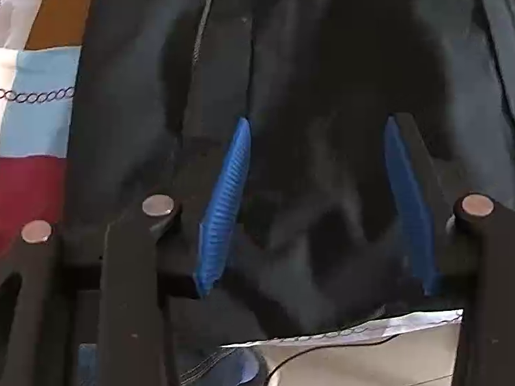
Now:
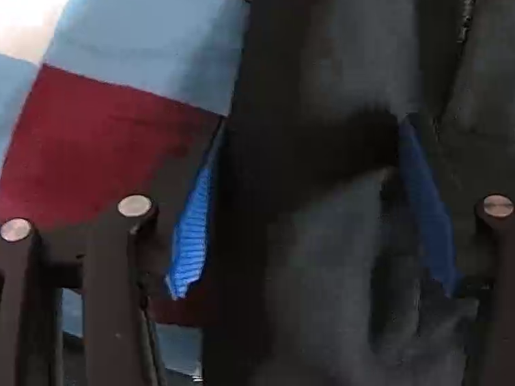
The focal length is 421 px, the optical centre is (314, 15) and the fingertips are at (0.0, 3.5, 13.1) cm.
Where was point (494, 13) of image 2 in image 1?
[215, 64]
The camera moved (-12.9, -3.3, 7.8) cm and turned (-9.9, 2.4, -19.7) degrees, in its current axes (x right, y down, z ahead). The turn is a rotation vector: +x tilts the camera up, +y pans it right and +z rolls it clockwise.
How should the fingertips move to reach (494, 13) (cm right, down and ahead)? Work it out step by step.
Match in image 1: (215, 64)
Lens distortion: noticeable, but triangulation still works here
With the camera's turn undone = (215, 64) rotated by (9.9, -2.4, 19.7) degrees = (198, -47)
Shift in x = 198 - 494 = -296 px
Pixels from centre = 198 - 314 = -116 px
Depth = (focal length · move right - pixels from centre · move ahead) / shift = (421 · (-12.9) - (-116) · 7.8) / (-296) = (-5430.9 - (-904.8)) / (-296) = -4526.1 / (-296) = 15.3 cm
Right of the camera ≈ 7.0 cm
Down from the camera ≈ -0.1 cm
From the fingertips = (right, down, depth) - fingertips = (7.0, -0.1, 15.3) - (0.0, 3.5, 13.1) = (7.0, -3.6, 2.2) cm
Between the fingers? no
